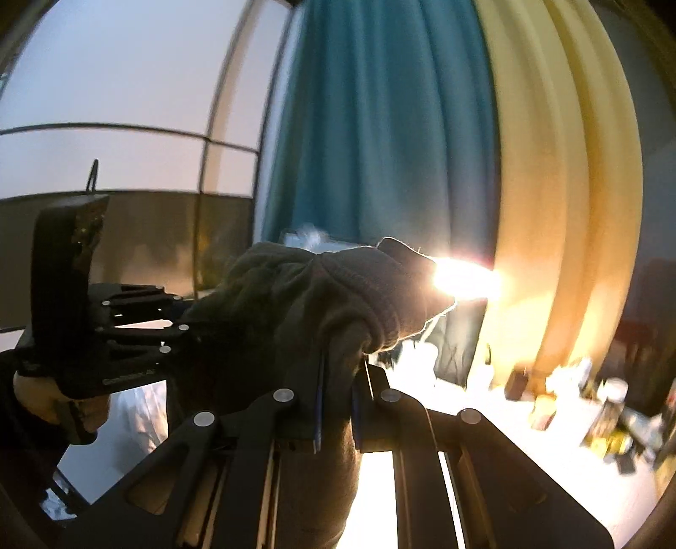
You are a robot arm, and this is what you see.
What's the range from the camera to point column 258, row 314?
I'd estimate 129 mm.
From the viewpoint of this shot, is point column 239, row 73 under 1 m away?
Yes
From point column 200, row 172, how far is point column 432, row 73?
It's about 653 mm.
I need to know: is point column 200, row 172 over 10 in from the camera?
Yes
